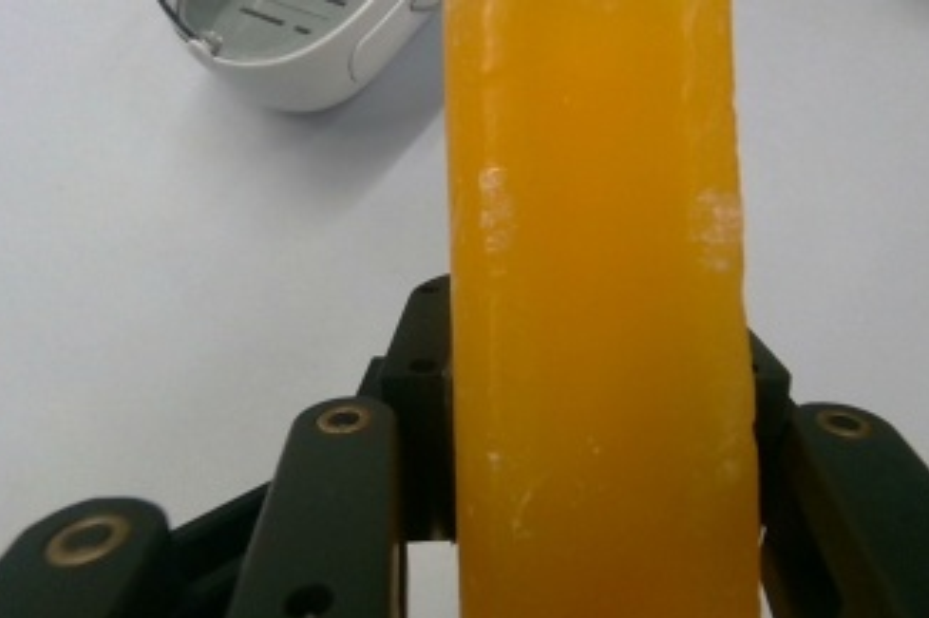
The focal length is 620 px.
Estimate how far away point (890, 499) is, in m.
0.063
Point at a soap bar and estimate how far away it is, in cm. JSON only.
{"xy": [608, 459], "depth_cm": 7.2}
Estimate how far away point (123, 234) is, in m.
0.240
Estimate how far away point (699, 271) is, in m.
0.073
